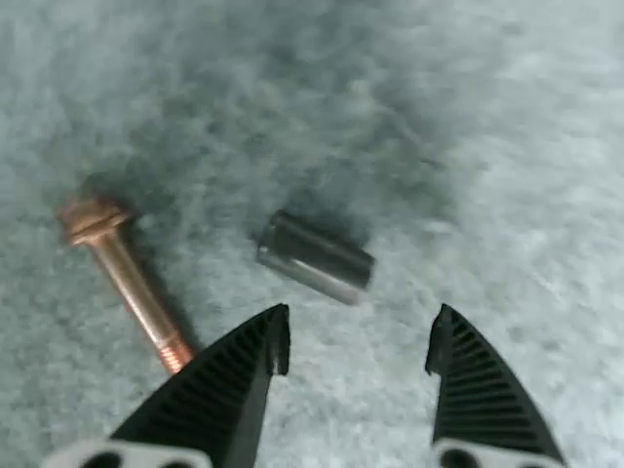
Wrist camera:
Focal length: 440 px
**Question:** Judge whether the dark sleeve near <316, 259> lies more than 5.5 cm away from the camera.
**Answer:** yep

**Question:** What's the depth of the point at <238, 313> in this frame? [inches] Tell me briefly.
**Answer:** The point at <238, 313> sits 5.6 in from the camera.

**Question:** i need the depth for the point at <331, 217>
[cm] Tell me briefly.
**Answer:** The point at <331, 217> appears at a camera distance of 14.6 cm.

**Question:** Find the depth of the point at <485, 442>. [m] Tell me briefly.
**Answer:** The distance between the lens and the point at <485, 442> is 0.080 m.

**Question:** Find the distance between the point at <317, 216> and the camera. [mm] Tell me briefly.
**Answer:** Looking through the camera, the point at <317, 216> is about 145 mm away.

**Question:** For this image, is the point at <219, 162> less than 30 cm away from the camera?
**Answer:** yep

